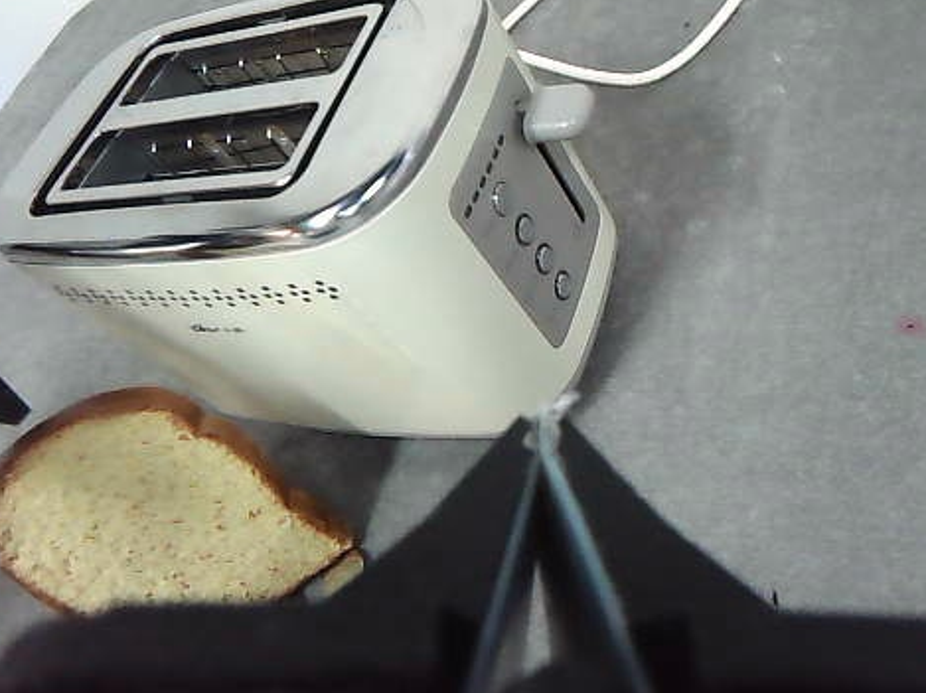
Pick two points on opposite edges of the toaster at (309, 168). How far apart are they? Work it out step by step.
Real size ≈ 28.7 cm
Endpoints: (129, 40), (582, 364)
Size in pixels = √((582 - 129)² + (364 - 40)²) = 557 px
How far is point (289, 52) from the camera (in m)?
0.41
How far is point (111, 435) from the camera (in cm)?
37.0
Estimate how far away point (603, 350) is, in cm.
45.5
